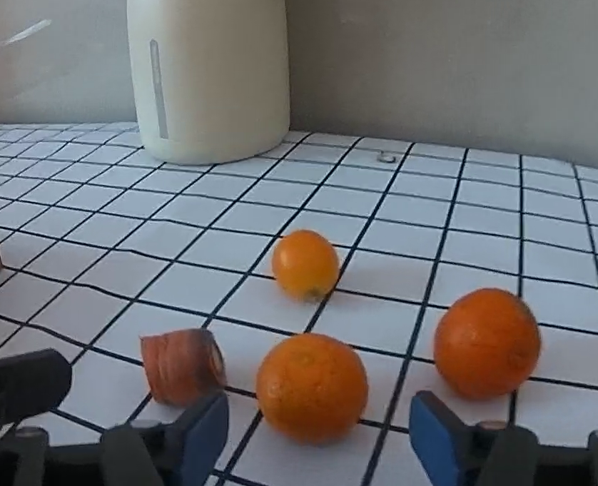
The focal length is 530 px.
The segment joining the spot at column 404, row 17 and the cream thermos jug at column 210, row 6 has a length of 16.7 centimeters.
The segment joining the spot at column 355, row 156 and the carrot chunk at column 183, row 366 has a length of 28.1 centimeters.
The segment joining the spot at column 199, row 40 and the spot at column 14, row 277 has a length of 21.4 centimeters.
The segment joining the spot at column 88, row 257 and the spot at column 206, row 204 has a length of 9.1 centimeters.
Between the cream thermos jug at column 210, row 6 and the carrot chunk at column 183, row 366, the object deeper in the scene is the cream thermos jug.
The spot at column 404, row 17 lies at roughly 42.4 centimeters from the camera.
